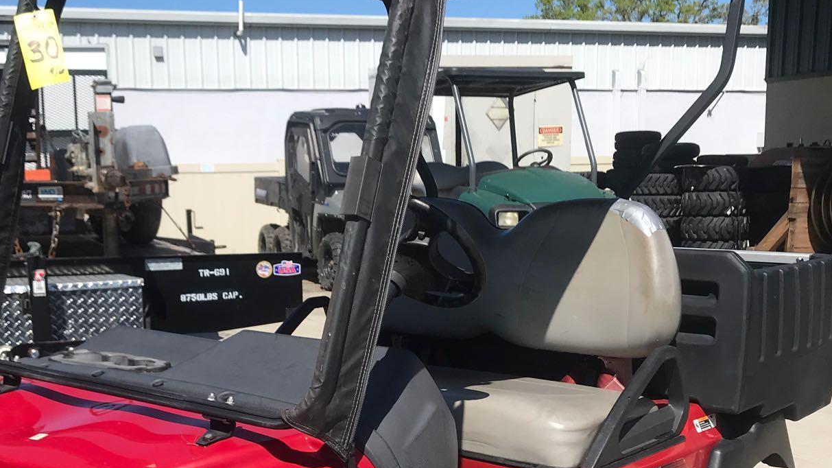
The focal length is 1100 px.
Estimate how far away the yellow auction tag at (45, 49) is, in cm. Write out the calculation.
Endpoints: (33, 10), (51, 86)
Real size: about 18.6 cm
Size in the image = sqrt((51 - 33)^2 + (86 - 10)^2) = 78 px
Distance from the camera = focal length * real size / size in the image = 1100 * 18.6 / 78 = 262.3 cm
